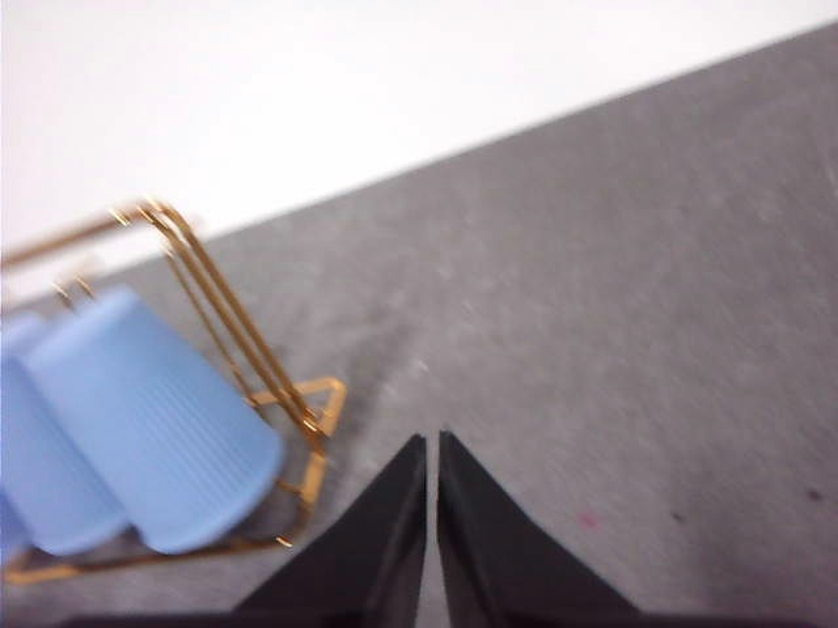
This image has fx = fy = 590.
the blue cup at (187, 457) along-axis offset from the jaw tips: 5 in
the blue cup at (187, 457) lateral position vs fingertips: left by 4 in
